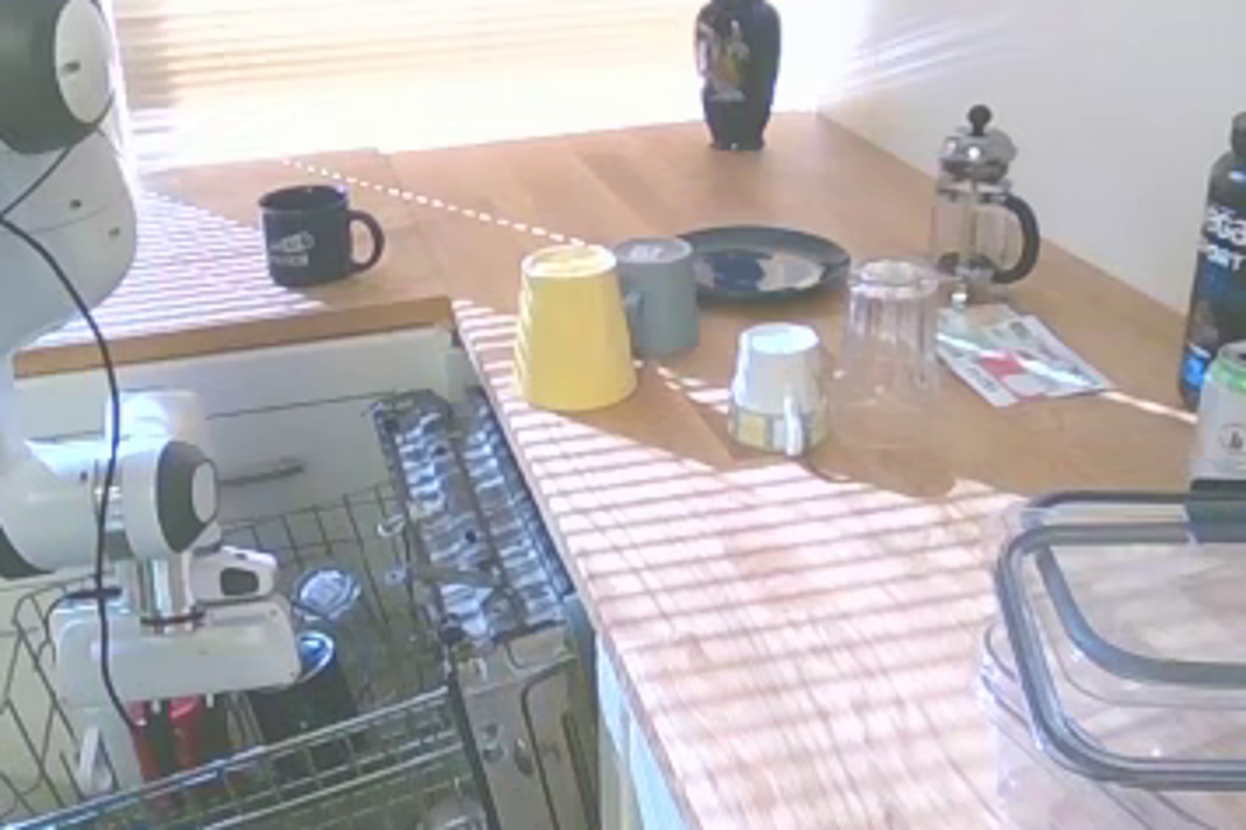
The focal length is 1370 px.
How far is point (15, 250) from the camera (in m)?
0.875
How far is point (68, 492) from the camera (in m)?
1.005
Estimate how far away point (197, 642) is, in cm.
113.0
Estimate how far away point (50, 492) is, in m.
1.005
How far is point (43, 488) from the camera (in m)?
1.006
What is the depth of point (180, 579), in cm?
110.4
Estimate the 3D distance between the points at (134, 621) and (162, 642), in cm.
2.9
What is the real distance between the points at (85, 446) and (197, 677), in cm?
23.0
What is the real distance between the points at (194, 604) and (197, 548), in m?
0.049
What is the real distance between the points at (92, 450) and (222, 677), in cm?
23.6
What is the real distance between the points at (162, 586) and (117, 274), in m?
0.307
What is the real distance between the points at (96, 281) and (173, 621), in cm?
34.2
